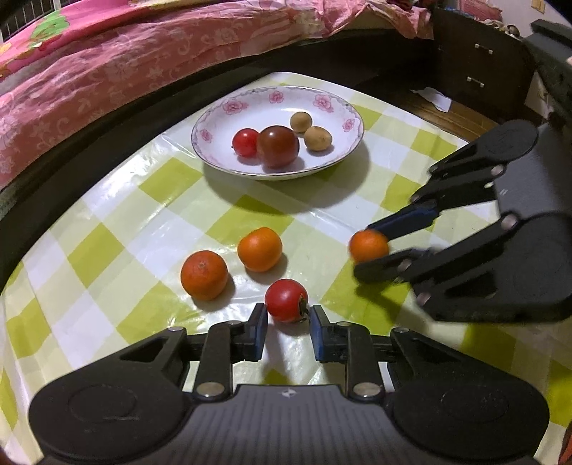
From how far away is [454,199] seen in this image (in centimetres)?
13.2

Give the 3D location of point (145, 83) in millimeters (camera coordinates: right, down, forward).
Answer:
(-179, -207, 253)

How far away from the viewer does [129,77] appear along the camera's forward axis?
0.231 meters

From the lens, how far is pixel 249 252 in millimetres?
180

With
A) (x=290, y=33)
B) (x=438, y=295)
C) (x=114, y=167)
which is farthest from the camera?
(x=290, y=33)

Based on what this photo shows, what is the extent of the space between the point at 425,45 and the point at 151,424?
1480 mm

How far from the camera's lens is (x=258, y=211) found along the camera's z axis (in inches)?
9.13

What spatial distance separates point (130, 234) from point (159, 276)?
0.062m

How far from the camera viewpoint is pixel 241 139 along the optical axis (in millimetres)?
243

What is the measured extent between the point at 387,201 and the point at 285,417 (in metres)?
0.221

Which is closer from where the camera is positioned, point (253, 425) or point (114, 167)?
point (253, 425)

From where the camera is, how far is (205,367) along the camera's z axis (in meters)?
0.070

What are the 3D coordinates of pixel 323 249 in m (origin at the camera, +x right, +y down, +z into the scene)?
(0.028, 0.001, 0.208)

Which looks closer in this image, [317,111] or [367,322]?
[367,322]

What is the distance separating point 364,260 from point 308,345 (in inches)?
2.61

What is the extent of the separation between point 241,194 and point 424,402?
0.226 meters

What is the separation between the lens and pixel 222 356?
0.256 ft

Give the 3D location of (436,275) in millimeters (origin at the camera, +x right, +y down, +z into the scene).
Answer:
(70, 13, 110)

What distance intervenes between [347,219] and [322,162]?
0.069 meters

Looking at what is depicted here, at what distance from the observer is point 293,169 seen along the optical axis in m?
0.246

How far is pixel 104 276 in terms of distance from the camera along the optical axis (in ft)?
0.637

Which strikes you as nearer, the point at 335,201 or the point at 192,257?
the point at 192,257

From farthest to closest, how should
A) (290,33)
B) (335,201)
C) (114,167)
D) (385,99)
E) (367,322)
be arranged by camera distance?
(385,99) > (290,33) > (114,167) > (335,201) > (367,322)
